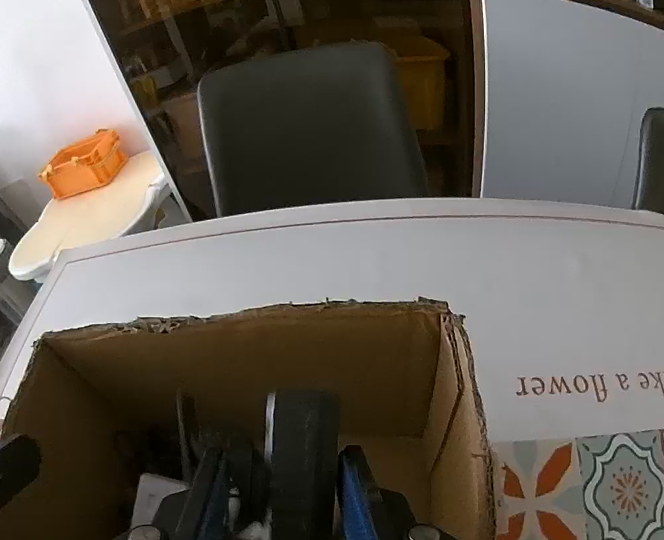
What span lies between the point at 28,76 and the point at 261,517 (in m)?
1.731

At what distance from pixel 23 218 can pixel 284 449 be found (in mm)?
2123

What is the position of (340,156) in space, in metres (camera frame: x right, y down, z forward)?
(0.020, -0.215, 0.748)

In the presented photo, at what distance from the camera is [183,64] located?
94.1 centimetres

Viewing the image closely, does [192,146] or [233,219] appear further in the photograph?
[192,146]

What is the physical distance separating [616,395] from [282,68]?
70.5cm

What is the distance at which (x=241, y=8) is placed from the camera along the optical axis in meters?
0.845

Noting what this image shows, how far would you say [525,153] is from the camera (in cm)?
87.0

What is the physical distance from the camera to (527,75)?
0.738 meters

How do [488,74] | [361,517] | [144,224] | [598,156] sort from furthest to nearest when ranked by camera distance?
[144,224]
[598,156]
[488,74]
[361,517]

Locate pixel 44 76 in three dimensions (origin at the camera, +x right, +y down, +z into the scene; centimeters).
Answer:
(-101.7, -80.9, 113.1)

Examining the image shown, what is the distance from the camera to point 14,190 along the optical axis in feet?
4.842

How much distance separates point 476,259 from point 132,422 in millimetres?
357

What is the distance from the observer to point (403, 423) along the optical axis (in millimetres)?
256

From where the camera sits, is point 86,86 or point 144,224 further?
point 86,86

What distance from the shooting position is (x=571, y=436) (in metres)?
0.261

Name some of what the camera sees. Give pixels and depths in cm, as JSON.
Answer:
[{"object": "open cardboard box", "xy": [250, 358], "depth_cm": 20.5}]

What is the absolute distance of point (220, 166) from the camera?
0.761 m
